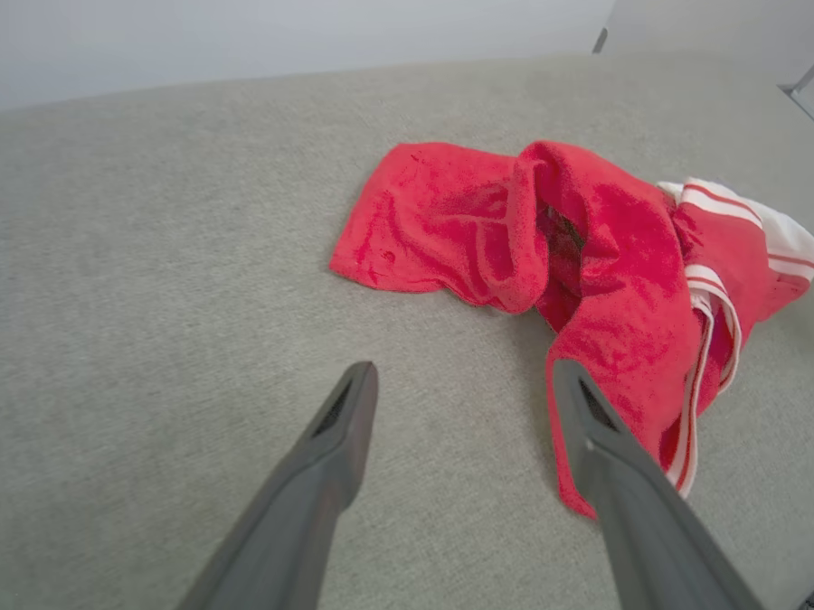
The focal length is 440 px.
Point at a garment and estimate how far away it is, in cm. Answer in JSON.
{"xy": [650, 267], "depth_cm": 22.6}
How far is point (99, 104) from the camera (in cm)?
29.5
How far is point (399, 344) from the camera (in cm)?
24.2
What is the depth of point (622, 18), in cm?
80.1
